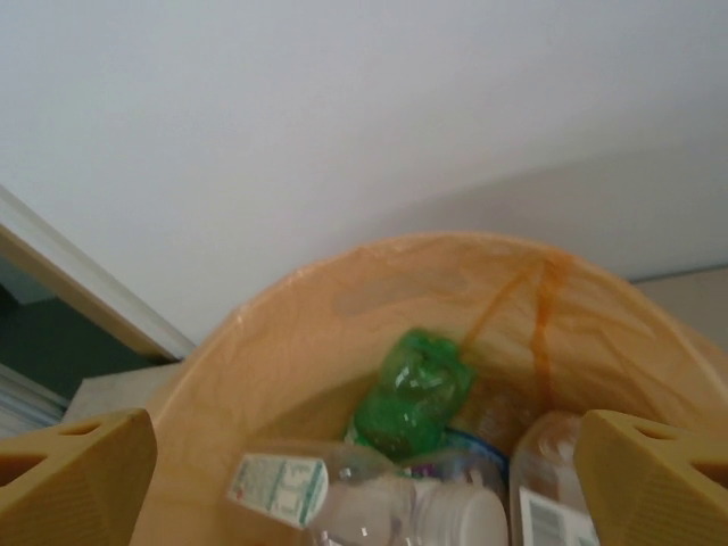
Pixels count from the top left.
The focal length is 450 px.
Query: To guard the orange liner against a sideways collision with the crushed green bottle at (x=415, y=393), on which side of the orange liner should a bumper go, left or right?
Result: Right.
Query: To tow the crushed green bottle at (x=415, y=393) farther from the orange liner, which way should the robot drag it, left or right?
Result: Right.
